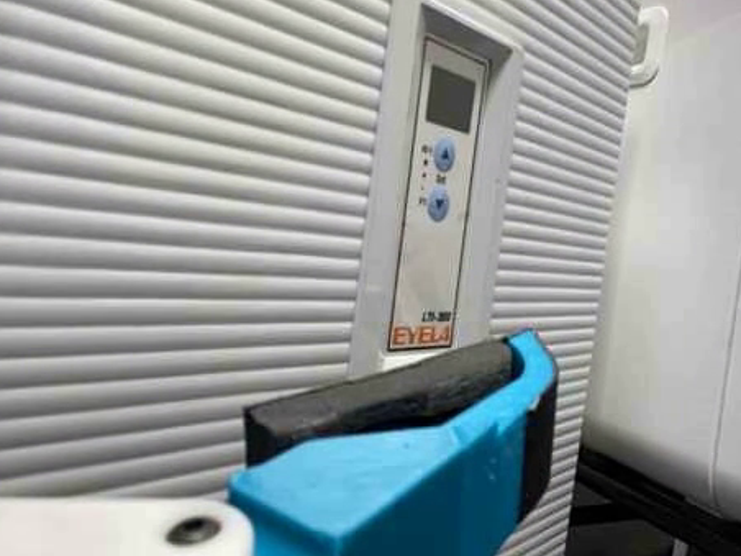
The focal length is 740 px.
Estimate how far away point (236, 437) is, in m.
0.228
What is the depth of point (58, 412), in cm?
18.7
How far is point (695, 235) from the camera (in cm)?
39.6
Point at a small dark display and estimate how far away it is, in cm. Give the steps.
Location: (451, 92)
Endpoints: (446, 126), (453, 74)
Span in the image = √((453 − 446)² + (126 − 74)²) = 52 px
True span ≈ 2.0 cm
Distance from the camera = focal length × true span / span in the image = 740 × 2.0 / 52 = 28.5 cm
